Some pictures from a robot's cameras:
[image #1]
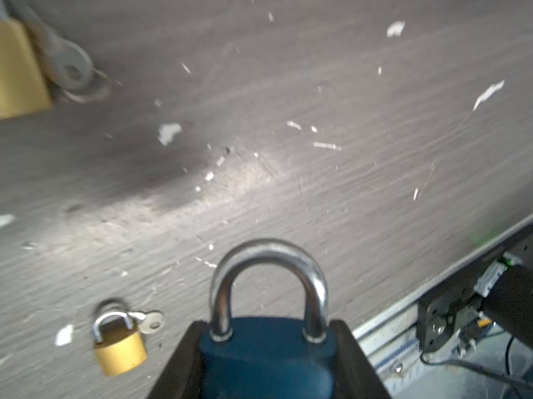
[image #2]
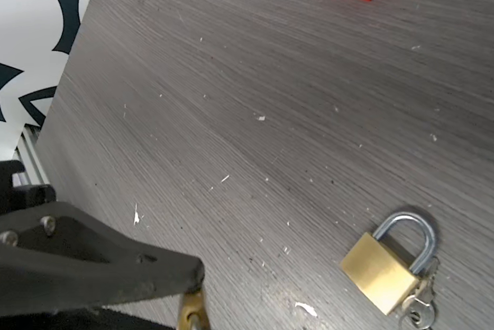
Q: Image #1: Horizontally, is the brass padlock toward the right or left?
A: Left
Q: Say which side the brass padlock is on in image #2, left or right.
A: Right
